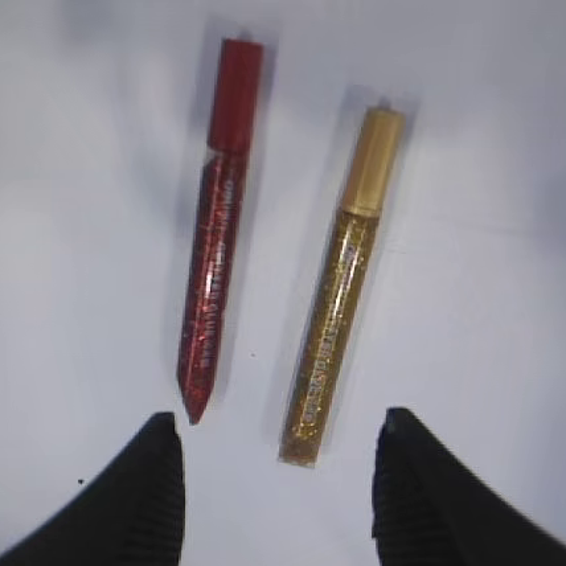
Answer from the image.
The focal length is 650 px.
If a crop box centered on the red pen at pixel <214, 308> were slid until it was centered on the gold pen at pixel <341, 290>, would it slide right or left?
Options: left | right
right
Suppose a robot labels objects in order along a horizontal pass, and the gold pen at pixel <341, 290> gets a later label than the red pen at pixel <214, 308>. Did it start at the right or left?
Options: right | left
left
